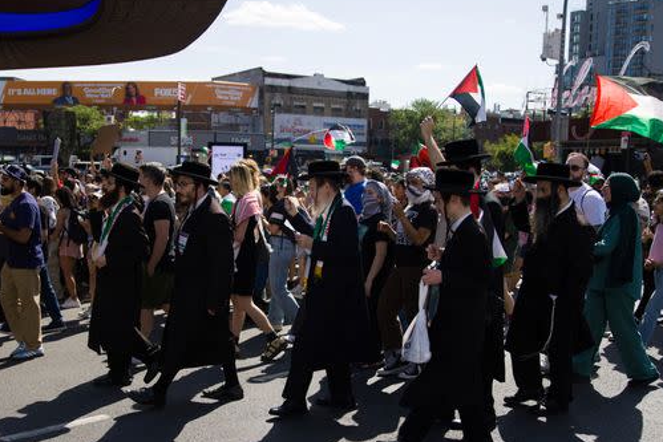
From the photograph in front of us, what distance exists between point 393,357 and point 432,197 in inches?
64.6

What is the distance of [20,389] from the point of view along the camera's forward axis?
246 inches

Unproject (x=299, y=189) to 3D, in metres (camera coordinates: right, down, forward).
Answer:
(-0.61, -0.60, 13.80)

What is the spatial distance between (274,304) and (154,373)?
2740 mm

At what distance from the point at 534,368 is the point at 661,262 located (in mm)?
2838

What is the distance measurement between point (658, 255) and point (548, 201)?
9.00 ft

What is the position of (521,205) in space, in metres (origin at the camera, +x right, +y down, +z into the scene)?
(1.92, -0.15, 7.36)

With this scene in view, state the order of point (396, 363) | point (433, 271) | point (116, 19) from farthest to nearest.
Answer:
point (116, 19), point (396, 363), point (433, 271)

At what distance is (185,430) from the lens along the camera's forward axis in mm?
5276

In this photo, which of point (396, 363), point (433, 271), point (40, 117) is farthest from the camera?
point (40, 117)

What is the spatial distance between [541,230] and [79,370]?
4.52 m

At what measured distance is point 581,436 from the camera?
541cm

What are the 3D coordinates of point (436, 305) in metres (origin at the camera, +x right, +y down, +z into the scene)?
(0.71, 0.58, 4.88)

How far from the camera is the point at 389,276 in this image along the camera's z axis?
7.31 metres

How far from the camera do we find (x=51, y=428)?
5.27 metres

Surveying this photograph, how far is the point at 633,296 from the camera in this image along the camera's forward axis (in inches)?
266

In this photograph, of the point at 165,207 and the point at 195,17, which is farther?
the point at 195,17

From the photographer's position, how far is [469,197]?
191 inches

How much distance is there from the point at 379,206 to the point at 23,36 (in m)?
20.8

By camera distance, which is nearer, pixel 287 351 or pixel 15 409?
pixel 15 409

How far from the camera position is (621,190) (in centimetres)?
677

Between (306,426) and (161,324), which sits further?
(161,324)

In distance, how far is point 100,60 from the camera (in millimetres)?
28713
